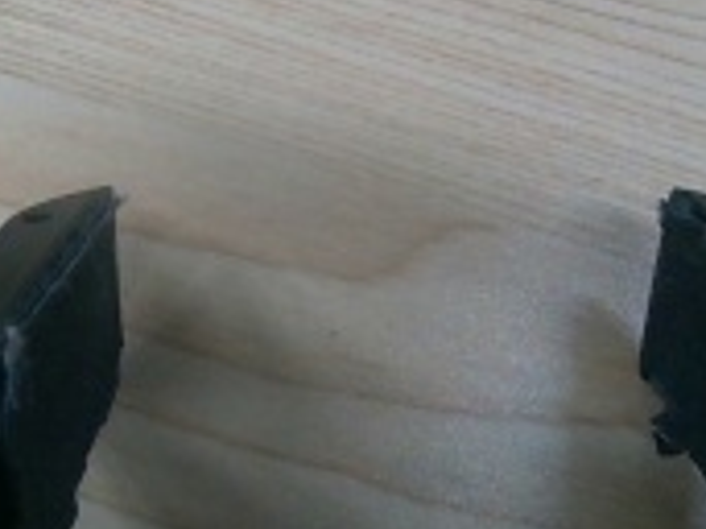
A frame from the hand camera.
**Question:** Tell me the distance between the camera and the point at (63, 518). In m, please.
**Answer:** Approximately 0.075 metres

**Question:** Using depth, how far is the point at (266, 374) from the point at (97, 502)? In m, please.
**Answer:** Approximately 0.024 metres

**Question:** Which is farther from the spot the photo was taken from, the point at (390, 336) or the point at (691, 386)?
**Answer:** The point at (390, 336)

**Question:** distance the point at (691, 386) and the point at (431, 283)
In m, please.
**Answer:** Approximately 0.036 metres

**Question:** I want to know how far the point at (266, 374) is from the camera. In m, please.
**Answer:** Approximately 0.108 metres

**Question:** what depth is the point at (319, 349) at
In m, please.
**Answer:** Approximately 0.109 metres

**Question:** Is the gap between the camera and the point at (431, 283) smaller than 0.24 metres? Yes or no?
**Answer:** Yes

